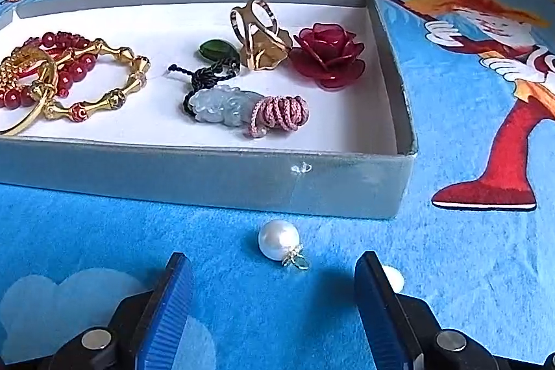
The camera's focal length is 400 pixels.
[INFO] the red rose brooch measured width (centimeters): 4.0
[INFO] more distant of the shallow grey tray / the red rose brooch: red rose brooch
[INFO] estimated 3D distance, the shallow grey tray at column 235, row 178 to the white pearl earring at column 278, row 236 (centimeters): 2.5
